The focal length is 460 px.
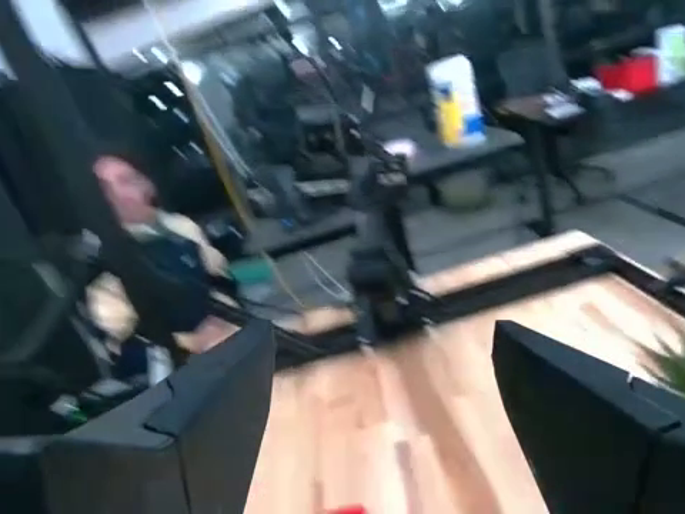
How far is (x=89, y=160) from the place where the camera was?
63.4cm

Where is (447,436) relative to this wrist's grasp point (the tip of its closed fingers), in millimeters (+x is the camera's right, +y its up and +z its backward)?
(111, -190, -428)

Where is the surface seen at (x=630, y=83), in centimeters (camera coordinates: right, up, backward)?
(138.4, 83.5, -220.2)

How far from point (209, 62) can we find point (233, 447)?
357.0 centimetres

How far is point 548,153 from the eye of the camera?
353.6 cm

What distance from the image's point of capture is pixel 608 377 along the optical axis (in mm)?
75

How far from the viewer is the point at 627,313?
636 millimetres

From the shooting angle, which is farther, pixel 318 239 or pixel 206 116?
pixel 206 116

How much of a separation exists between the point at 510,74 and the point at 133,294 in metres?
3.240

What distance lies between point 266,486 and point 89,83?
301.1 cm

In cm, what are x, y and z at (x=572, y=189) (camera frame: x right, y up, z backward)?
(168.3, 49.5, -335.7)

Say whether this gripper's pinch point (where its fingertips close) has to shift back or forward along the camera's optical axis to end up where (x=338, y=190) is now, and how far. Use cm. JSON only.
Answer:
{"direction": "forward", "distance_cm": 40.3}

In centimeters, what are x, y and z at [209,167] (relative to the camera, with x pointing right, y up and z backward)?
(-97.9, 65.4, -340.1)

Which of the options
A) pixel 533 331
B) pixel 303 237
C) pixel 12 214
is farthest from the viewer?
pixel 12 214

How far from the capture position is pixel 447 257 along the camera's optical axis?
2.995m

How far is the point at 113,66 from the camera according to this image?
3.185 m

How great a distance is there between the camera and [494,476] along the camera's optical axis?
1.537 feet

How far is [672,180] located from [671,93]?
114.3 centimetres

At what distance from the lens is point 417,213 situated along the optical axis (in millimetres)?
3960

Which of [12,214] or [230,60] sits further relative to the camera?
[230,60]

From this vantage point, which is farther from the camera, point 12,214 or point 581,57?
point 581,57

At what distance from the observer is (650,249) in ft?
8.096

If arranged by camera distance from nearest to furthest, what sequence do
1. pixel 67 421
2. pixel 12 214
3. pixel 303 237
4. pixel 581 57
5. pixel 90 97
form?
pixel 67 421 < pixel 303 237 < pixel 12 214 < pixel 90 97 < pixel 581 57

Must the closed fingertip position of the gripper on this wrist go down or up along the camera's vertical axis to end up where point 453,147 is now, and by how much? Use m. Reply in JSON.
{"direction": "up", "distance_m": 0.316}

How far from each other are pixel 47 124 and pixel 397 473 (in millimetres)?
620

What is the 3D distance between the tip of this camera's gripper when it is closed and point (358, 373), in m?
0.612

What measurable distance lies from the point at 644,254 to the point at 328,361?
2343 millimetres
